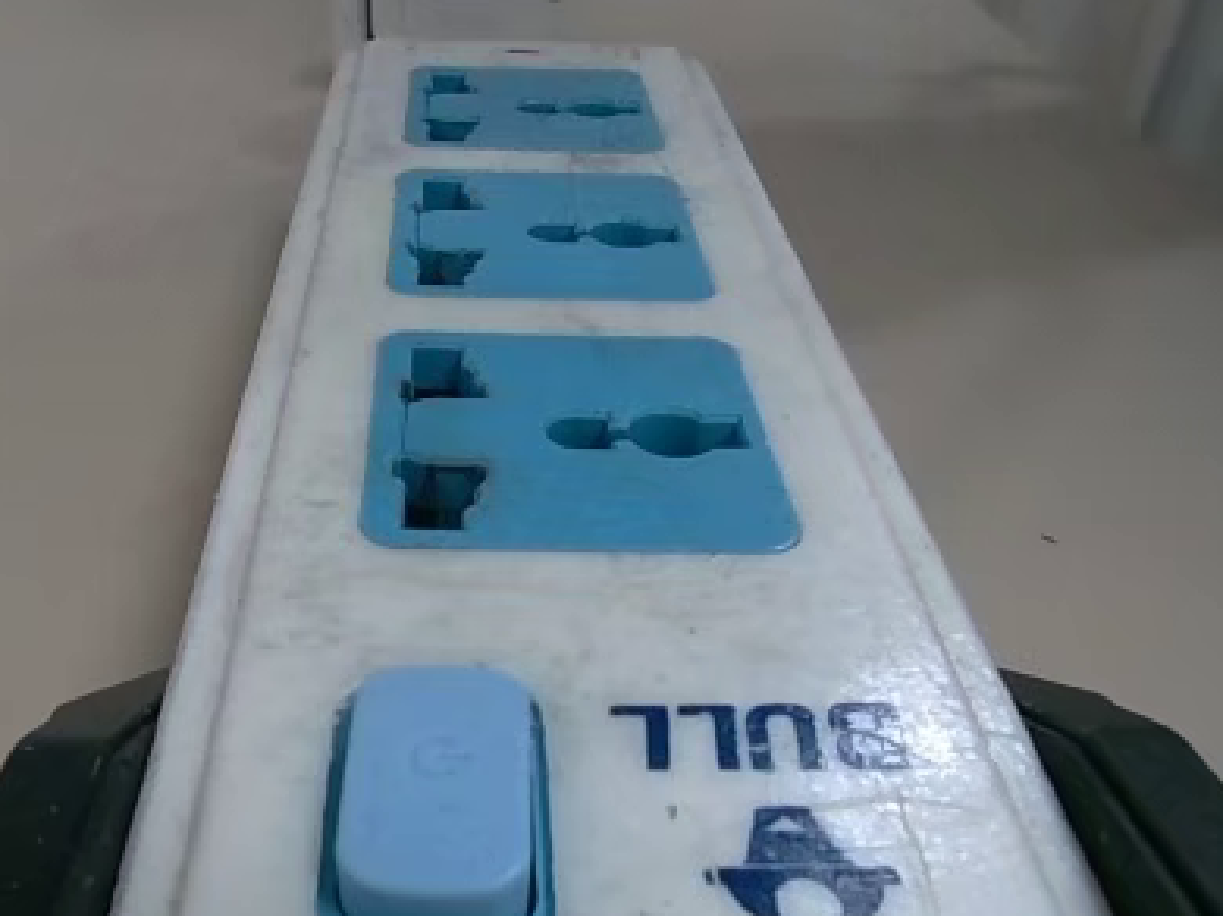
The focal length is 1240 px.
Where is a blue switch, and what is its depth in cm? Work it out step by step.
Position in the image: (434, 867)
Opposite edges: (330, 810), (540, 810)
Size in the image = 540 - 330 = 210 px
Physical size ≈ 1.1 cm
Distance from the camera = focal length * physical size / size in the image = 1240 * 1.1 / 210 = 6.5 cm
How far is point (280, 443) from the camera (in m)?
0.100
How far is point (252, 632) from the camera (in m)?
0.081
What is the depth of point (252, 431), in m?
0.103
